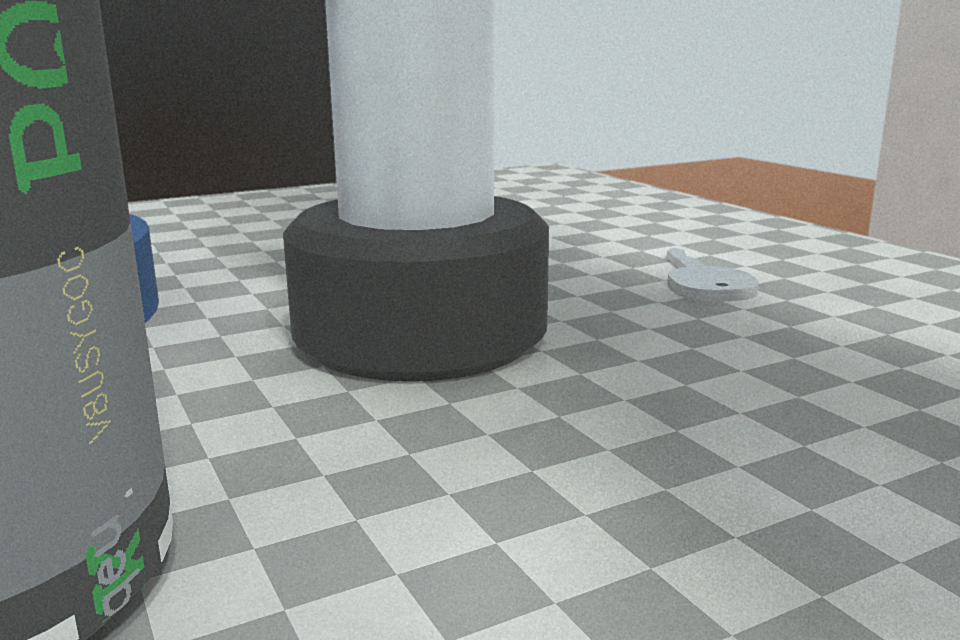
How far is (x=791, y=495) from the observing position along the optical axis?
0.16 metres

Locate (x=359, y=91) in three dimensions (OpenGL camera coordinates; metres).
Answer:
(-0.028, 0.053, -0.200)

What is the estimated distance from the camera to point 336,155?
0.702 ft

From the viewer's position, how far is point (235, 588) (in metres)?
0.13

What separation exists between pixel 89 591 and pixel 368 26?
5.21 inches

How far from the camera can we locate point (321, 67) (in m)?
0.64

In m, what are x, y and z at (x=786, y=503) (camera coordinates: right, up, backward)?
(0.055, -0.033, -0.154)

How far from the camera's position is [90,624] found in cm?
11.3

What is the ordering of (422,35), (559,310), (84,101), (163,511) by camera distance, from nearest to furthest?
1. (84,101)
2. (163,511)
3. (422,35)
4. (559,310)

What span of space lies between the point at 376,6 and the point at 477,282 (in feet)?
0.21

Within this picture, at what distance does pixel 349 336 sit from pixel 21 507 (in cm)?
10.5

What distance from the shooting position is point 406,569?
13.6 centimetres

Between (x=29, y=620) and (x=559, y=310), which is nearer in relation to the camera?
(x=29, y=620)

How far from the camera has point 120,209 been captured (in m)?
0.12

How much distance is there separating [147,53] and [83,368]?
1.754 feet

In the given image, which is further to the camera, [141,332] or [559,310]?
[559,310]

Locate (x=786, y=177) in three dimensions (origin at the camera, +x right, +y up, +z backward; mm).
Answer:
(1913, 889, -5361)

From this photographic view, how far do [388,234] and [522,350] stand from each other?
0.145ft

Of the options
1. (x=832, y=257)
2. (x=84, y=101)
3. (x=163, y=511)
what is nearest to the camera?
(x=84, y=101)

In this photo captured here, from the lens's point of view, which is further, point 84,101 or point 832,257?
point 832,257

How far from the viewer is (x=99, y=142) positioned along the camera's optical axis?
108mm

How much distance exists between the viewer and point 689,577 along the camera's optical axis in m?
0.13

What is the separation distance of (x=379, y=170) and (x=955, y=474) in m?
0.14
